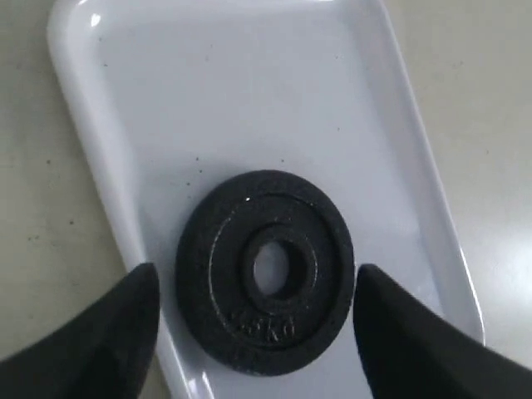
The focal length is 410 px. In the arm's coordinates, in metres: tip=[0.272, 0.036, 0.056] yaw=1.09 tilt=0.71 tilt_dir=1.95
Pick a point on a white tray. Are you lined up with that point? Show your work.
White tray: pixel (191, 95)
Spot straight below the gripper: (189, 277)
Error right in the image ≈ 0.002 m
Error up in the image ≈ 0.085 m
Image right, in the arm's axes = (cos(yaw), sin(yaw)) = (cos(1.09), sin(1.09)) = (0.462, 0.887)
Image up, in the arm's axes = (-sin(yaw), cos(yaw)) = (-0.887, 0.462)
Move = error right · image right + error up · image up = 0.002 · (0.462, 0.887) + 0.085 · (-0.887, 0.462) = (-0.074, 0.041) m
New position = tip + move = (0.272, 0.036) + (-0.074, 0.041) = (0.198, 0.077) m
Length of the move = √((-0.074)² + 0.041²) = 0.085 m
Lined up (within 0.02 m)? 0.085 ≥ 0.02, so no
